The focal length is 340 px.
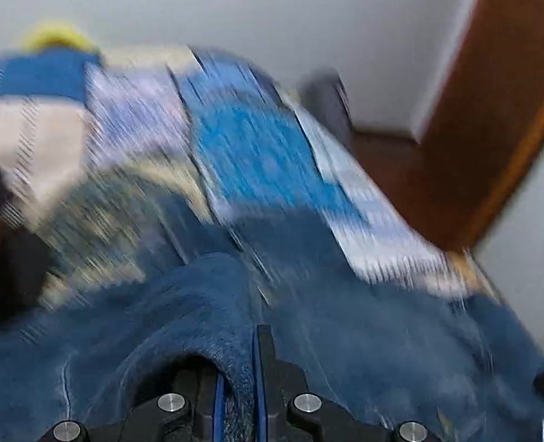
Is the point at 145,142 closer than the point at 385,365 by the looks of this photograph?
No

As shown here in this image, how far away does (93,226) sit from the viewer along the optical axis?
30.9 centimetres

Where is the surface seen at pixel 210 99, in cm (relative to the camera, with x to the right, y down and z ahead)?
(-9.6, -19.9, 52.4)

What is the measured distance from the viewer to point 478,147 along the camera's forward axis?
5.497 feet

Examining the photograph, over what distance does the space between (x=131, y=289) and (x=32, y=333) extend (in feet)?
0.301

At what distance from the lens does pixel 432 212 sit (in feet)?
5.194

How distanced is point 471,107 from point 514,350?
5.989 feet

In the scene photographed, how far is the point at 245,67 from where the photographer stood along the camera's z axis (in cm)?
69.3

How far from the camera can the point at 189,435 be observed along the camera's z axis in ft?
0.221

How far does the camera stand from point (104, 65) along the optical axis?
536mm

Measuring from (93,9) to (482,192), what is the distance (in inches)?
81.56

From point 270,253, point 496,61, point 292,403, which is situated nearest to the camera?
point 292,403

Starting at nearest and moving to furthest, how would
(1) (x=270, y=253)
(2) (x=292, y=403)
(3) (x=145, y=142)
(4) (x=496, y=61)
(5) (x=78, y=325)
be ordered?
(2) (x=292, y=403) < (5) (x=78, y=325) < (1) (x=270, y=253) < (3) (x=145, y=142) < (4) (x=496, y=61)

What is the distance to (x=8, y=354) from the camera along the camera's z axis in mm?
181

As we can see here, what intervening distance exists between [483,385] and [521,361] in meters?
0.088

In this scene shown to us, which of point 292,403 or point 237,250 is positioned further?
point 237,250

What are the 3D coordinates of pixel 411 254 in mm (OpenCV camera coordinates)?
(196, 43, 445)

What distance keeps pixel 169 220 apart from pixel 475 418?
313 mm

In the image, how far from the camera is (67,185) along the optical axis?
1.091 ft

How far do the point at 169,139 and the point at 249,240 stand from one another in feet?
0.743

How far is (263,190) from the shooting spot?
1.422 ft

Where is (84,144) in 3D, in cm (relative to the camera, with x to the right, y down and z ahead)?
(-27.0, -11.8, 43.4)

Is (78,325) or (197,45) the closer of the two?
(78,325)
